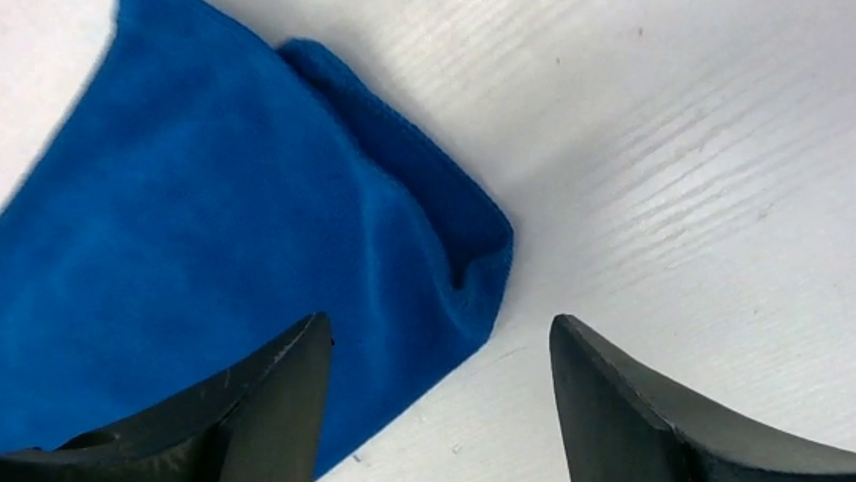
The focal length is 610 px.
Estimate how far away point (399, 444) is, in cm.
24.5
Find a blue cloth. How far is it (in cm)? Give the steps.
Position in the image: (226, 189)
Edge pixels: (23, 185), (418, 397)
Apparent span = sqrt((418 - 23)^2 + (397 - 185)^2) = 448 px
Real span: about 17.4 cm
Depth = focal length * real span / apparent span = 610 * 17.4 / 448 = 23.7 cm
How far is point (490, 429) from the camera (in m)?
0.23
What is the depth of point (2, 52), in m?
0.22
